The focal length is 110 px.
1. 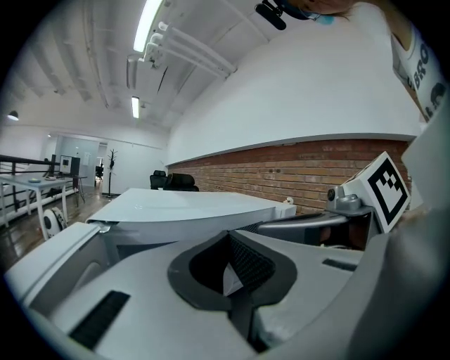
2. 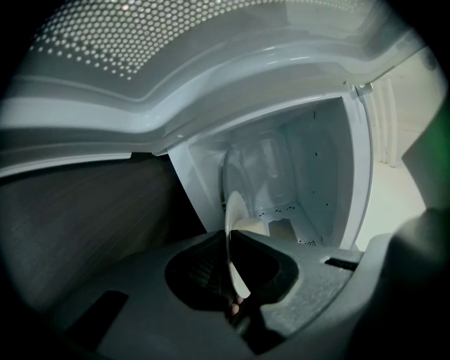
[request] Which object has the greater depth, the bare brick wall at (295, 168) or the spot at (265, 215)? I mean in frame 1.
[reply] Looks like the bare brick wall at (295, 168).
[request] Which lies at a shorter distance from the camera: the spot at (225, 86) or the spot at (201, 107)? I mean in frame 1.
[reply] The spot at (225, 86) is the nearer one.
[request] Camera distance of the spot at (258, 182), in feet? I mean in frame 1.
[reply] 3.3 ft.
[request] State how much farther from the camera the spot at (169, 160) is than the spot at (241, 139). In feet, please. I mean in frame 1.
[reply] 7.7 ft farther.
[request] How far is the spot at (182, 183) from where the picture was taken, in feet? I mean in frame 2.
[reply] Roughly 0.4 ft from the viewpoint.
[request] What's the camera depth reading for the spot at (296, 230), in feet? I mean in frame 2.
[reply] About 0.8 ft from the camera.
